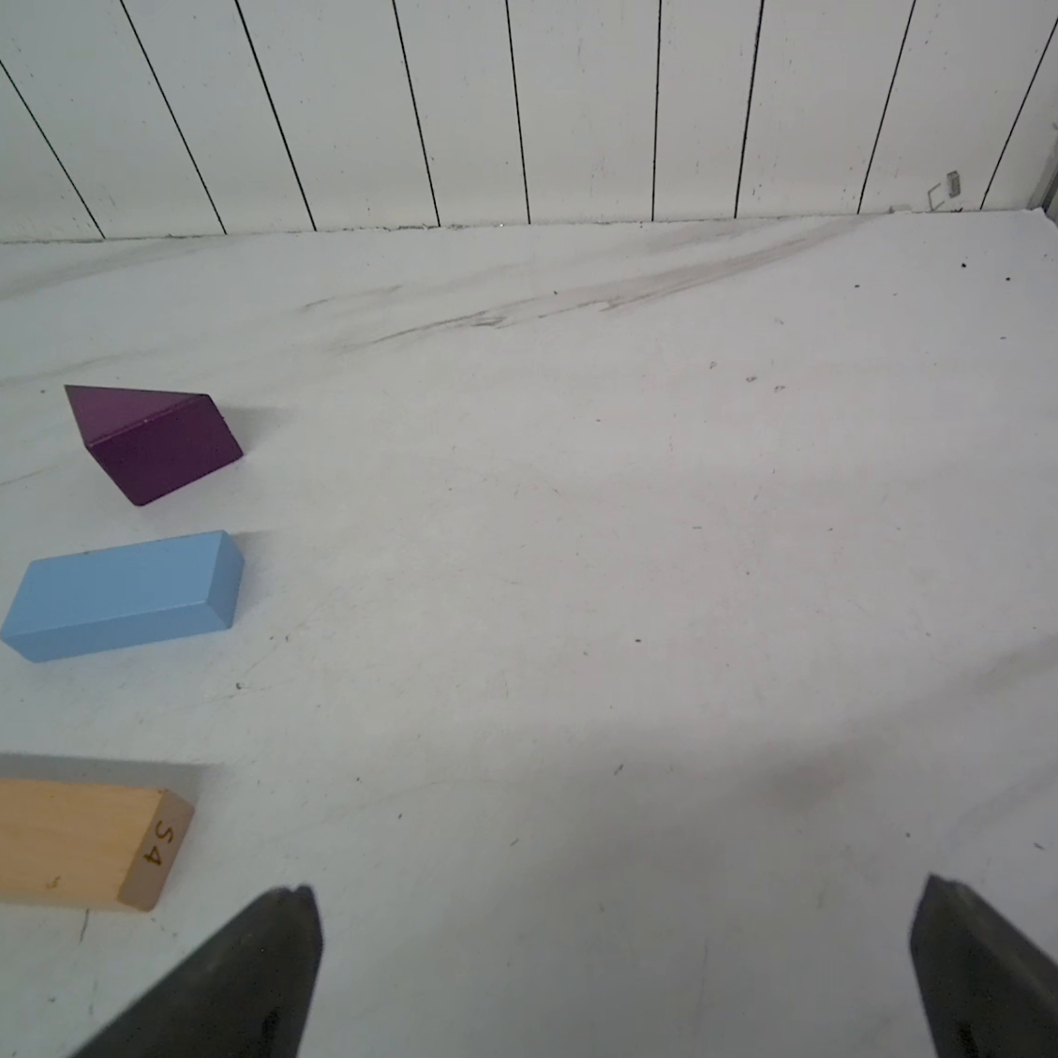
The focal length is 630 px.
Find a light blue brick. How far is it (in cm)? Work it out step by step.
Pixel: (122, 592)
Opposite edges: (113, 547), (130, 647)
Span in pixels = √((130 - 113)² + (647 - 547)²) = 101 px
Real span ≈ 3.1 cm
Distance = focal length · real span / span in pixels = 630 · 3.1 / 101 = 19.3 cm
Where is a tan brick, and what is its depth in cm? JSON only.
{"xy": [5, 841], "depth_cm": 15.4}
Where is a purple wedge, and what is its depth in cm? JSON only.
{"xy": [155, 442], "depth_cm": 22.7}
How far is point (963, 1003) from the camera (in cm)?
8.5
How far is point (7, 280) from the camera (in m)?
0.342
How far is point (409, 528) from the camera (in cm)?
22.8
